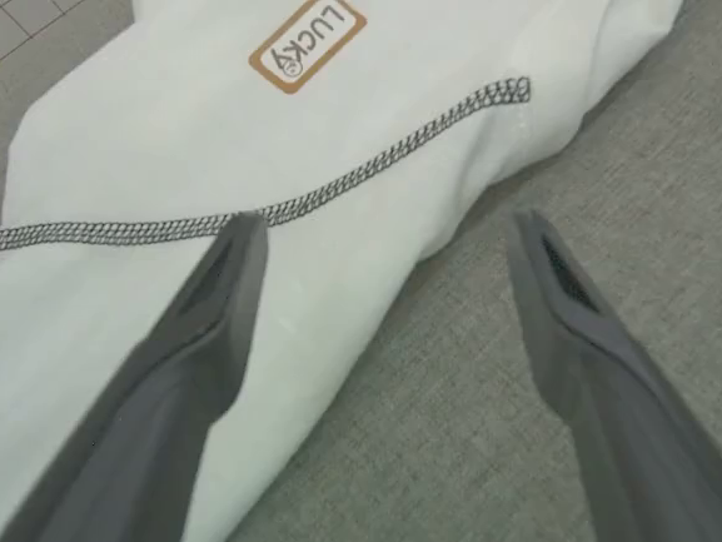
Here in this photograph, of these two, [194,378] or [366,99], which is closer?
[194,378]

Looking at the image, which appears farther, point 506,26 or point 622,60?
point 506,26

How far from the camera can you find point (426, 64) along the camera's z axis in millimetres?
188

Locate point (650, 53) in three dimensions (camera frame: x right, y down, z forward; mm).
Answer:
(86, -65, 174)

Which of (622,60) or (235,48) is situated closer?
(622,60)

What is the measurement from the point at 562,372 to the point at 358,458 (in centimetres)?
7.9

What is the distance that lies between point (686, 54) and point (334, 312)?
127mm

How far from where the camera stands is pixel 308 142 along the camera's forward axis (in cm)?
18.9

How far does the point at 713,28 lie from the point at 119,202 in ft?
0.625

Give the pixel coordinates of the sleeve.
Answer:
(93, 362)

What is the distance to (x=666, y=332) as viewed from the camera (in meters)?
0.144

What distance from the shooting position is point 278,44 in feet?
0.660

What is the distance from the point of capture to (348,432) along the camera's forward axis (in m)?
0.154

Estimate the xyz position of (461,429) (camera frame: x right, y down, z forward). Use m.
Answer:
(0.023, 0.036, 0.147)

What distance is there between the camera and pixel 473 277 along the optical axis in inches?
6.34

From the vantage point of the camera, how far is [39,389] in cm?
17.4

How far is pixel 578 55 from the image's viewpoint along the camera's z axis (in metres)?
0.153
